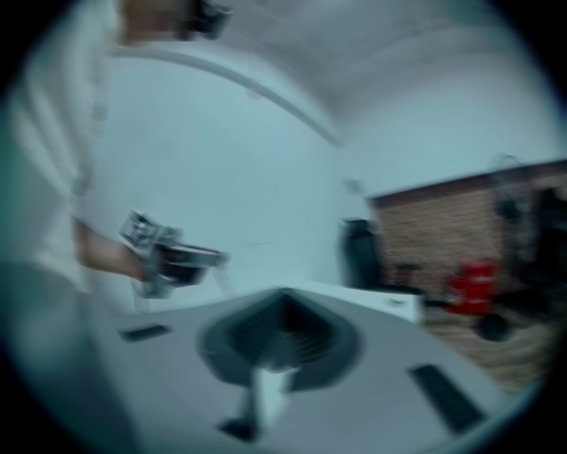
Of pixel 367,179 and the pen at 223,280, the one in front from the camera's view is the pen at 223,280.
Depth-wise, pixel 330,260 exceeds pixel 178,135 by 59 centimeters.
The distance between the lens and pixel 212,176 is 50 centimeters.
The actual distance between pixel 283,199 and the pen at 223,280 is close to 58 centimeters.
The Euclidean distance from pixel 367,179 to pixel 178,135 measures 177 centimeters.
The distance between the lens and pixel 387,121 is 113 centimeters.
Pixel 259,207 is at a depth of 64 centimeters.
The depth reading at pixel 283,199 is 75 centimeters.
